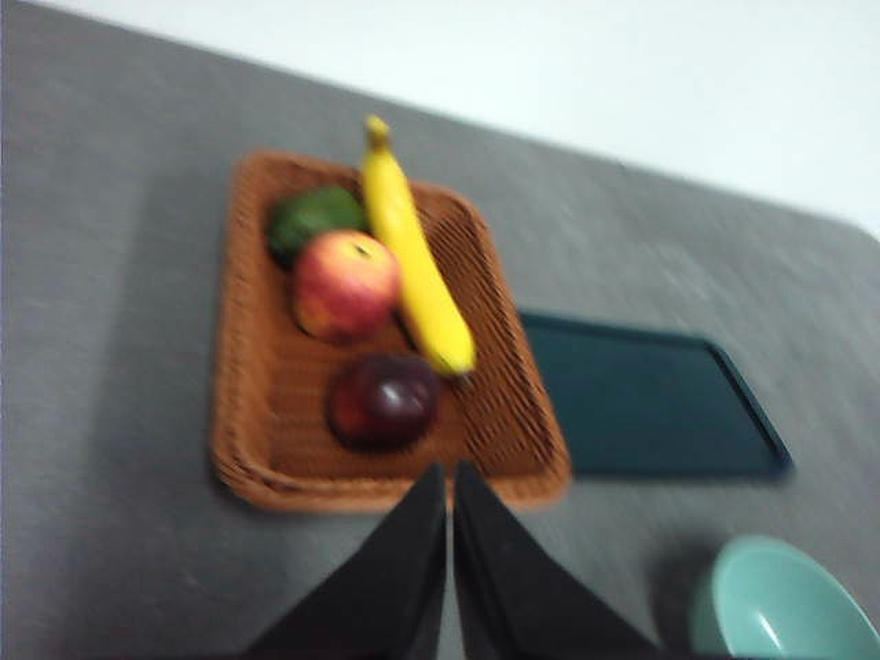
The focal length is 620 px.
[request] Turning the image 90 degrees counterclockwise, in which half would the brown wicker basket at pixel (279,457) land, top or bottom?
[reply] Bottom.
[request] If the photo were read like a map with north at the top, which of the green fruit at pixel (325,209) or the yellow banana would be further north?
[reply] The green fruit.
